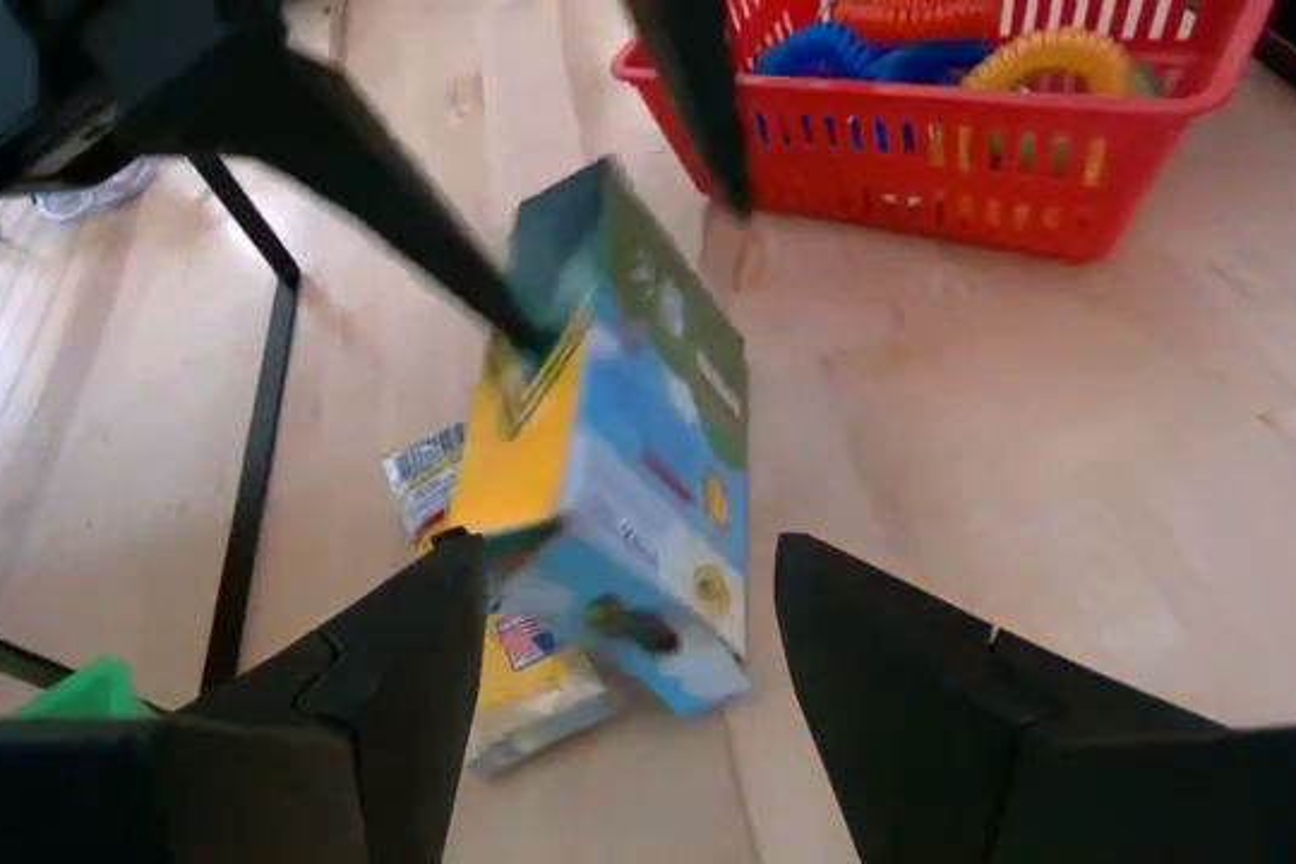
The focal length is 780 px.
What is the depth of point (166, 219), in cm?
42.8
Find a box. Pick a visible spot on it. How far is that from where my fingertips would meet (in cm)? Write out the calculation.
Where the fingertips would meet: at (637, 575), depth ≈ 11.0 cm
Box: at (598, 493), depth ≈ 13.8 cm
Ahead = object depth - fingertip depth = 13.8 - 11.0 = 2.8 cm
Right of the fingertips ≈ -0.4 cm
Down from the fingertips ≈ -0.9 cm
Total distance = √(ahead² + right² + down²) = √(2.8² + (-0.4)² + (-0.9)²) = 3.0 cm
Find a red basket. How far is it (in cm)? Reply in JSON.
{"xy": [999, 169], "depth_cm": 19.4}
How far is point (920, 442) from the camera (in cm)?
19.6
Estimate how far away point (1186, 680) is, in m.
0.148
